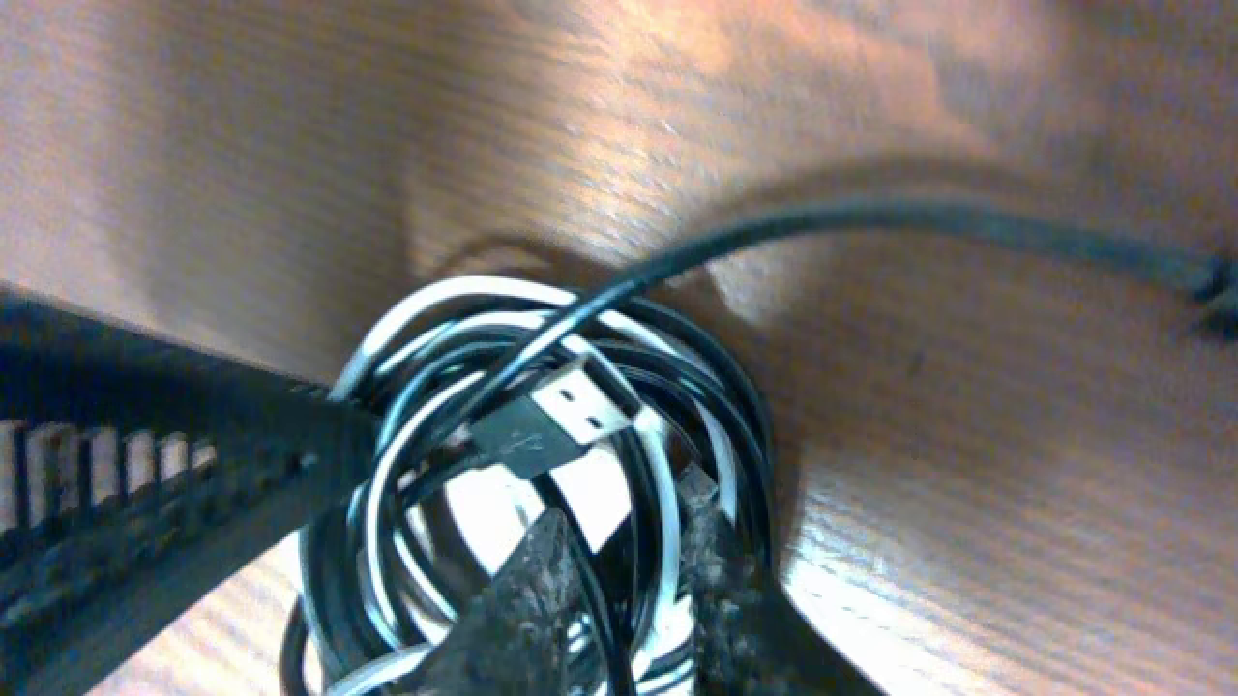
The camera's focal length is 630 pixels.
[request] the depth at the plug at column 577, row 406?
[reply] Looks like 108 millimetres.
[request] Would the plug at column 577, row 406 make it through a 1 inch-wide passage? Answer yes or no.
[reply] Yes.
